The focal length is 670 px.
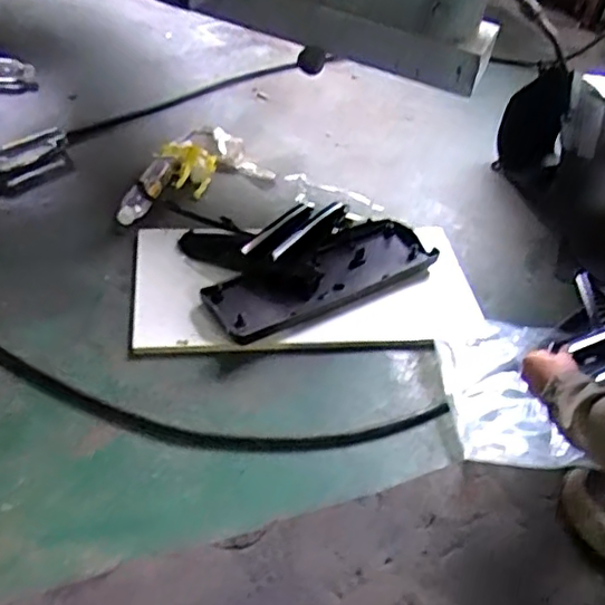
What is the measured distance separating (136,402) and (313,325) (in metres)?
0.338

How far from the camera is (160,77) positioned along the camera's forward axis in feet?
7.032

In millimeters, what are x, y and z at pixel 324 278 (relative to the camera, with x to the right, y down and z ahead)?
(43, -47, 1301)

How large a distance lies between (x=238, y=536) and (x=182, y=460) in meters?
0.149

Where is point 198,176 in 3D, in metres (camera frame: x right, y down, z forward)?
(-0.249, -0.300, 1.587)

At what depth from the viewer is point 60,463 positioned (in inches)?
38.52

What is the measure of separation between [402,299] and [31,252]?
29.75 inches

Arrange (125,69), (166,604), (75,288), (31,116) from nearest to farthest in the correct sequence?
(166,604) < (75,288) < (31,116) < (125,69)

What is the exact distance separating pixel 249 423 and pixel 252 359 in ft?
0.423

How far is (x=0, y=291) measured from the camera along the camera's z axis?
4.232 feet

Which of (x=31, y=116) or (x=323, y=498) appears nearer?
(x=323, y=498)

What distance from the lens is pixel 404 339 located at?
125.2 cm

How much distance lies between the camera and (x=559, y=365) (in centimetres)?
87.4

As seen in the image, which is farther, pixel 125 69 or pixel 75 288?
pixel 125 69

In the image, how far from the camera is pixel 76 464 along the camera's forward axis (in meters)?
0.977

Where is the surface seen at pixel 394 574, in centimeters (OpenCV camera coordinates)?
(12.6, 37.0, 91.3)

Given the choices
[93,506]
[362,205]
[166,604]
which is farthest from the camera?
[362,205]

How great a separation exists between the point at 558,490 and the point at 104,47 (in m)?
2.047

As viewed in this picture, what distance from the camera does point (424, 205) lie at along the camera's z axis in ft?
5.388

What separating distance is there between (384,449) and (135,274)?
0.584m

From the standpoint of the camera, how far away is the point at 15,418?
3.432 ft

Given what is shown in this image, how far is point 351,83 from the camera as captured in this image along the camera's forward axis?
2.124 m

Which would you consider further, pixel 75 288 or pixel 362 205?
pixel 362 205
